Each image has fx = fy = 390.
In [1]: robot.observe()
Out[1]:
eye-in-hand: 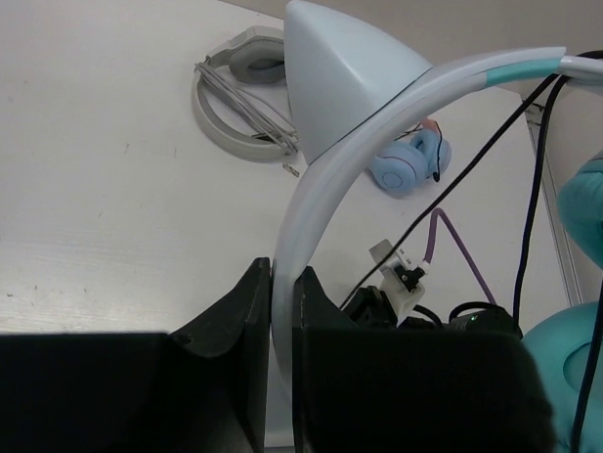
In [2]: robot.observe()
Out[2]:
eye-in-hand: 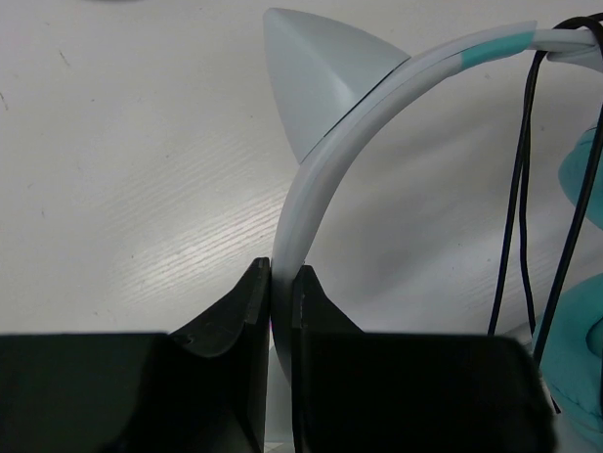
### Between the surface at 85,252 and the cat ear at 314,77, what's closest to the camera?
the cat ear at 314,77

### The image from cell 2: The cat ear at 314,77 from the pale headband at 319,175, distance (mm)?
31 mm

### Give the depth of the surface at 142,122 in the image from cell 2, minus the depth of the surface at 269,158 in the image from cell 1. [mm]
-262 mm

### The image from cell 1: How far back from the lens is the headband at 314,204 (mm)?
116 mm

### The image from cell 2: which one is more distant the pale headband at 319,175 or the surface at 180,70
the surface at 180,70

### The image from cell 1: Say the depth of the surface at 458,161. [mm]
741 mm

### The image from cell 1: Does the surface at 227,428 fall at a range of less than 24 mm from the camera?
no

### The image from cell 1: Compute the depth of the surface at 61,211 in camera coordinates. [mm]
472 mm

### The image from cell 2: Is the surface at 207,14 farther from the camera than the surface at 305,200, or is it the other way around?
the surface at 207,14

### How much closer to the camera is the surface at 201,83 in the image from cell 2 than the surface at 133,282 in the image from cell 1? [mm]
153 mm

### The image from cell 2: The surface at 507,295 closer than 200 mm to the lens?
no

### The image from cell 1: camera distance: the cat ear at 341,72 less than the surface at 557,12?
yes

